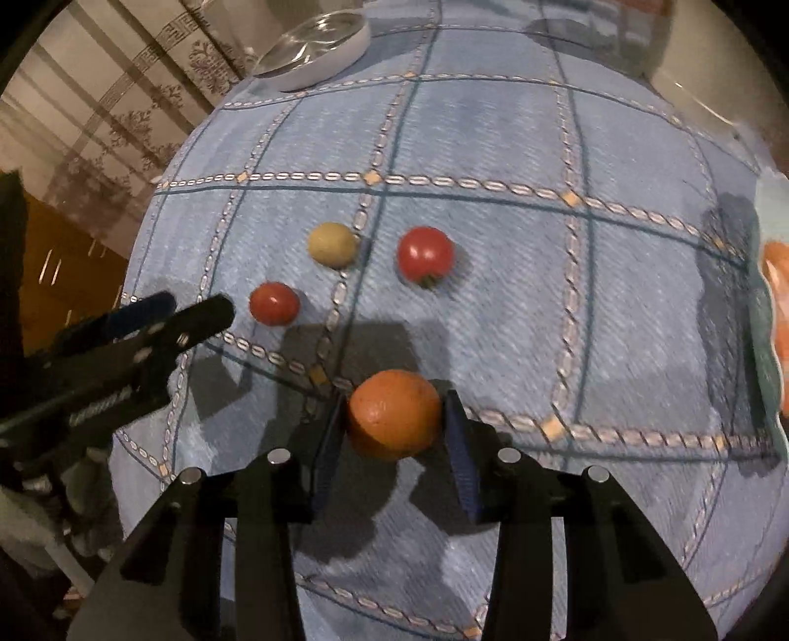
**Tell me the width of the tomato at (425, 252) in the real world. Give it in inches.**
1.1

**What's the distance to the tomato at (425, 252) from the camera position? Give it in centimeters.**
14.2

